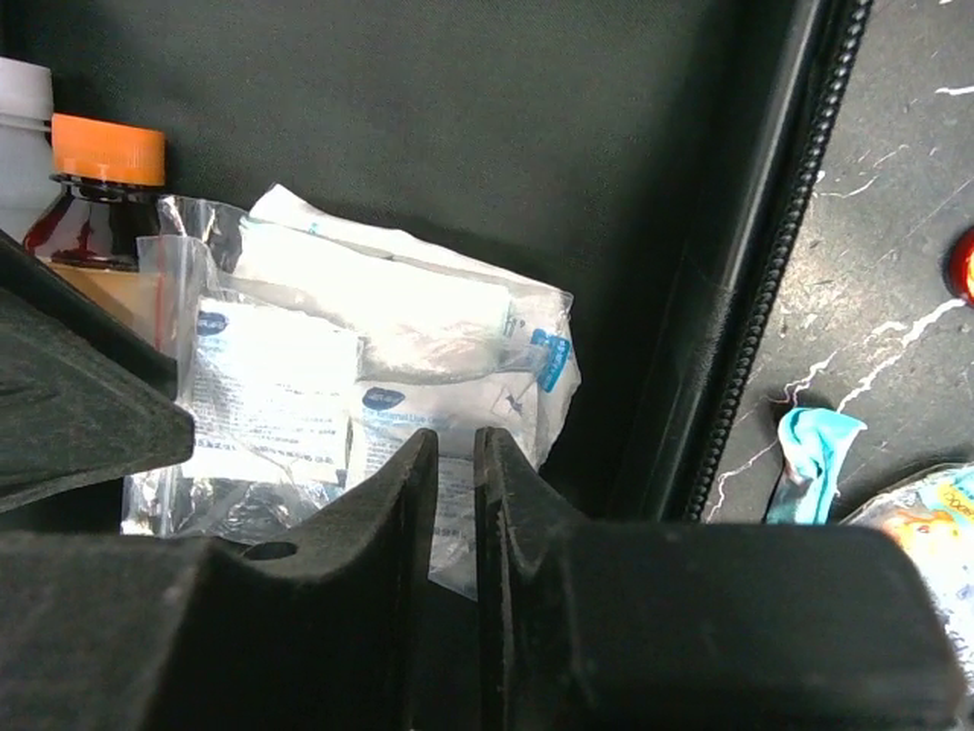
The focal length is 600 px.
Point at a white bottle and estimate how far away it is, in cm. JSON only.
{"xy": [28, 189], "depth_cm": 18.2}
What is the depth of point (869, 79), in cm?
15.1
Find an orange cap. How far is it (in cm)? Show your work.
Location: (102, 151)
Opposite edges: (102, 180), (112, 123)
Span in pixels = sqrt((112 - 102)**2 + (180 - 123)**2) = 58 px
True span ~ 1.6 cm
Depth = focal length * true span / span in pixels = 600 * 1.6 / 58 = 16.6 cm
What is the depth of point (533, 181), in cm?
17.0
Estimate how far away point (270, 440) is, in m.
0.16
